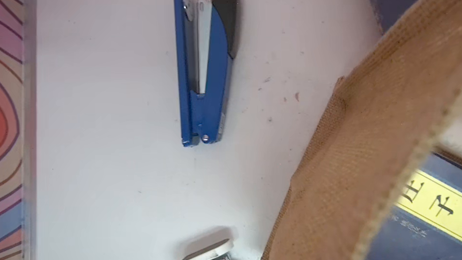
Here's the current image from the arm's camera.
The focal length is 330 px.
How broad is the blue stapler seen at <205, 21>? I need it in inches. 2.0 in
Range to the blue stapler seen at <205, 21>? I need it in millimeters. 318 mm
